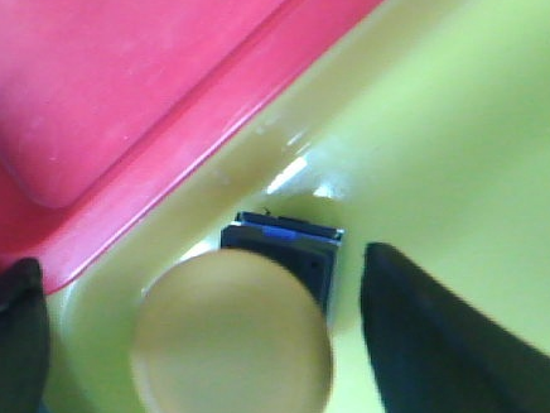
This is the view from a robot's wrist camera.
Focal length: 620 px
Q1. lateral delta fingertips to the red tray at column 22, row 113
A1. left: 6.3 cm

Q2. In the end effector frame, what up/down move lines me up with the red tray at column 22, row 113?
A2. up: 0.2 cm

Q3. Along the approach axis, how far is the red tray at column 22, row 113 ahead of the jaws?
A3. 10.1 cm

